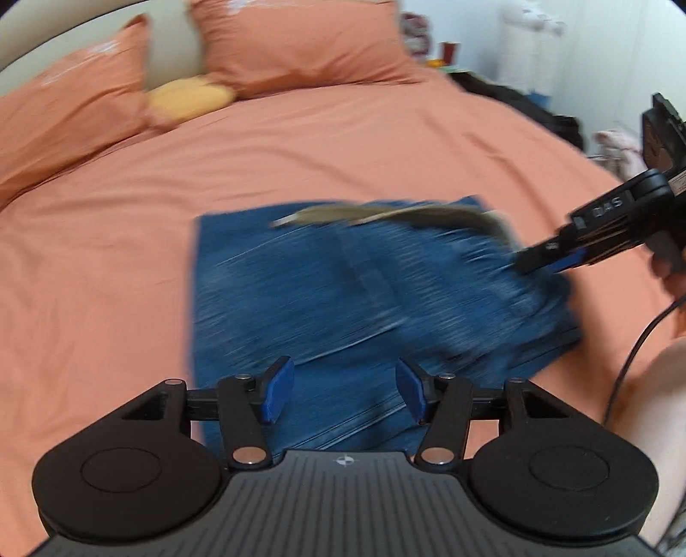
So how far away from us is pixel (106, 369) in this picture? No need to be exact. ~22cm
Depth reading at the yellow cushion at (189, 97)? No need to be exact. ~60cm
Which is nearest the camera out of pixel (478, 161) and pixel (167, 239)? pixel (167, 239)
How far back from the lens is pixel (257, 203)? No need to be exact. ~37cm
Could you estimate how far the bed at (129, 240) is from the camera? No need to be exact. ~33cm
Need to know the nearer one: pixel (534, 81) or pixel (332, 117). pixel (332, 117)
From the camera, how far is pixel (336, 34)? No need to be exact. ~70cm
